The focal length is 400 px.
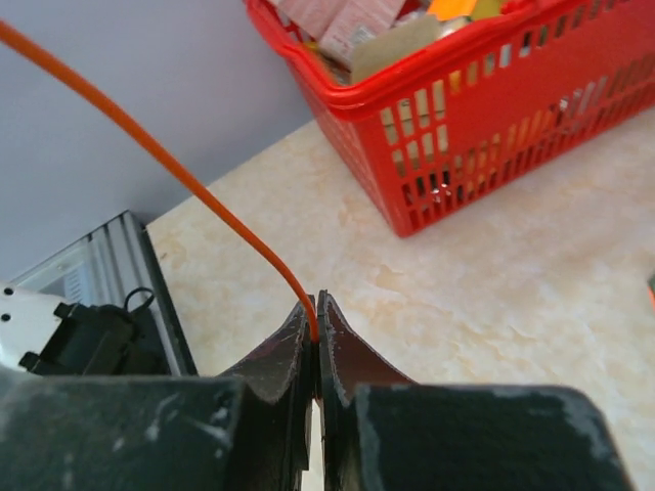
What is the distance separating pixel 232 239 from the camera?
22.19 inches

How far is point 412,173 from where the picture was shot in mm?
380

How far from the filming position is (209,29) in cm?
54.9

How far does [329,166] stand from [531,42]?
32.3 cm

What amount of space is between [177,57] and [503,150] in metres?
0.446

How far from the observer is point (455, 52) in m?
0.274

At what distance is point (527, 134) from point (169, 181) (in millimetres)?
537

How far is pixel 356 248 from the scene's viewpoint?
497 millimetres

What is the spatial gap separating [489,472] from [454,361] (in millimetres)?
389

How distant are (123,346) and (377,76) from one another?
1.106ft

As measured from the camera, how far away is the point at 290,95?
677 mm

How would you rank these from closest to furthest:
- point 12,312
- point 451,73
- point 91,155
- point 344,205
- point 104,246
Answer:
point 451,73, point 12,312, point 344,205, point 91,155, point 104,246

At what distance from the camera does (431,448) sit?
0.031m

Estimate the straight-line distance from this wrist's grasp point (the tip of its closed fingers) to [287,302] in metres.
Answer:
0.338

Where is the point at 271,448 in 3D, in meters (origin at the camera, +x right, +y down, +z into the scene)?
(-0.006, 0.023, 0.045)

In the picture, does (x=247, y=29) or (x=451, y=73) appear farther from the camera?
(x=247, y=29)

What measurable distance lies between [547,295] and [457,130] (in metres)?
0.189

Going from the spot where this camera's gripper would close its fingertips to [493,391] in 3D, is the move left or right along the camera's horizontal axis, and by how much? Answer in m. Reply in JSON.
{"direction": "right", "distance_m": 0.018}

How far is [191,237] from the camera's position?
23.23 inches

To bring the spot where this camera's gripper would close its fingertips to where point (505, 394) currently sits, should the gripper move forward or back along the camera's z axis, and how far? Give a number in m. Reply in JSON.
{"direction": "back", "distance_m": 0.116}

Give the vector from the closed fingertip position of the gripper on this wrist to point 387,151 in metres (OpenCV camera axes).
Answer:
(0.055, -0.102, 0.191)

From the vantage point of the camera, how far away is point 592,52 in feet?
1.149

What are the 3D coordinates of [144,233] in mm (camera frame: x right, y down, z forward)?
(-292, -24, 639)

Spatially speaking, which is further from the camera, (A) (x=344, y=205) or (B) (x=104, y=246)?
(B) (x=104, y=246)

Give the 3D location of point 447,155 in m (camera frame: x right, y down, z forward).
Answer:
(0.115, -0.089, 0.383)

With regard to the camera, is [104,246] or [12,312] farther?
[104,246]

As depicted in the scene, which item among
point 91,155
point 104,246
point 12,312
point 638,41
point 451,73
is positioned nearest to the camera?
point 451,73
